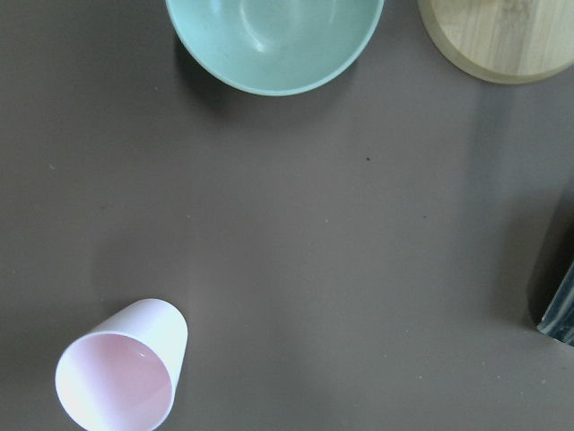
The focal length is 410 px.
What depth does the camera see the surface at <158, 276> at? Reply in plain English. The camera is 13.4 inches from the surface at <158, 276>.
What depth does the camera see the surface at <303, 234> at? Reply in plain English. The camera is 13.1 inches from the surface at <303, 234>.
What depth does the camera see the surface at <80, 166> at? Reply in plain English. The camera is 12.7 inches from the surface at <80, 166>.
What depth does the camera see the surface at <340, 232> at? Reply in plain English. The camera is 13.1 inches from the surface at <340, 232>.
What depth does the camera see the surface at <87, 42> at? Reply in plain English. The camera is 12.1 inches from the surface at <87, 42>.
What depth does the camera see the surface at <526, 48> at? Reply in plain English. The camera is 11.7 inches from the surface at <526, 48>.
